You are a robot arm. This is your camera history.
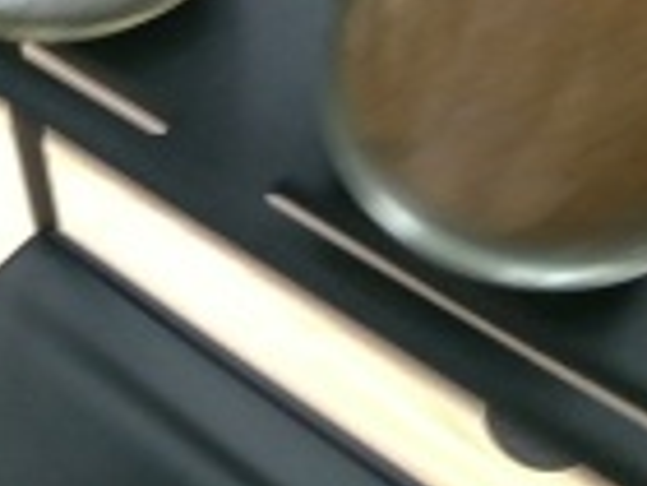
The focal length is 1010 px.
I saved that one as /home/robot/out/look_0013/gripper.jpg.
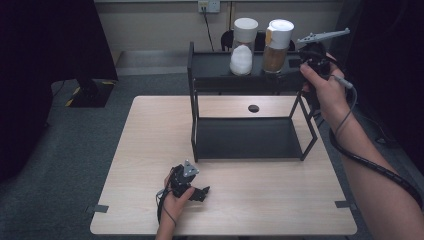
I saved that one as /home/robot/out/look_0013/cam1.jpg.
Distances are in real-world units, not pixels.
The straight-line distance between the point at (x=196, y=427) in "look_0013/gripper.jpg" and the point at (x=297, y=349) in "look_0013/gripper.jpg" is 0.06 m.
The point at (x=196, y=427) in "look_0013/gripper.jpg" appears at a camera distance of 0.44 m.
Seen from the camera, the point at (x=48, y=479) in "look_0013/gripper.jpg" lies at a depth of 0.42 m.
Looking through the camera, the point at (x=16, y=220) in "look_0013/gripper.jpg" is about 0.51 m away.
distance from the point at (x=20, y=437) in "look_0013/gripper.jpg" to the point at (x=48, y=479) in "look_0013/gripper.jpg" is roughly 0.02 m
